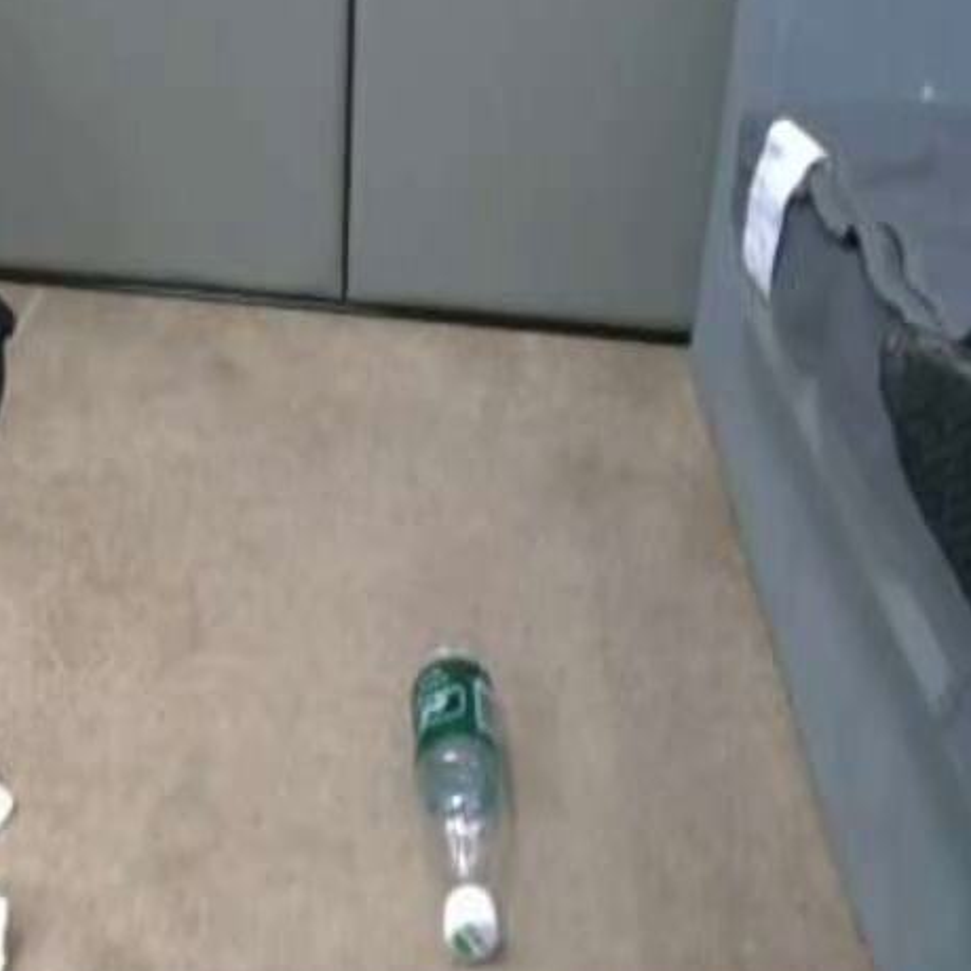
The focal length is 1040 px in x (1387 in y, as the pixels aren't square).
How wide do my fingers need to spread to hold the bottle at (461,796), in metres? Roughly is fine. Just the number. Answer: 0.06
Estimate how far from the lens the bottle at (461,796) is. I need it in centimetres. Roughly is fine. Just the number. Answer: 64
